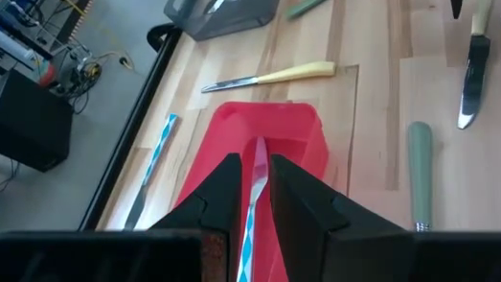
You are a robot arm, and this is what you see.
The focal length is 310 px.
Q: What forward distance along the tool axis separates the fingertips from the blue-handled utensil located at <253, 196>? No need to be exact.
A: 18 cm
Q: How far ahead of the fingertips, in the direction they point, is the glossy red bin located at <301, 132>? No need to be exact.
A: 22 cm
Q: What vertical correction in the tool frame aligns the tool tip with the blue-handled utensil located at <253, 196>? No need to be exact.
A: down 14 cm
Q: sideways move needed to align with the glossy red bin located at <301, 132>? No need to be exact.
A: right 7 cm
